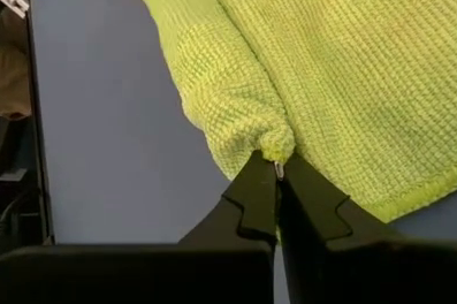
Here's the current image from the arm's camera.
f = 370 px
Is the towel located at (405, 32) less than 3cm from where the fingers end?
No

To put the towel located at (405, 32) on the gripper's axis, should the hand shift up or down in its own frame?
Up

